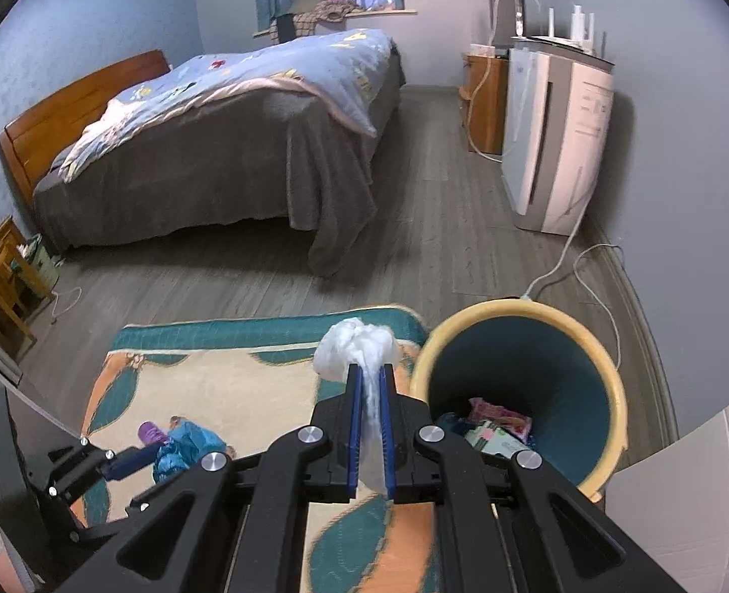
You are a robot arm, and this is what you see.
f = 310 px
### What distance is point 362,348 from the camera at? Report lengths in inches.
5.0 in

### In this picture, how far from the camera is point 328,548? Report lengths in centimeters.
21.6 cm

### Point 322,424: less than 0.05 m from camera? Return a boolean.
false

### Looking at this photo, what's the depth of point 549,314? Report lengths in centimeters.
33.9 cm

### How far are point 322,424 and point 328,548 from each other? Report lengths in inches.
9.3 in

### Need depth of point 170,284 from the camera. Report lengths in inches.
34.1 in

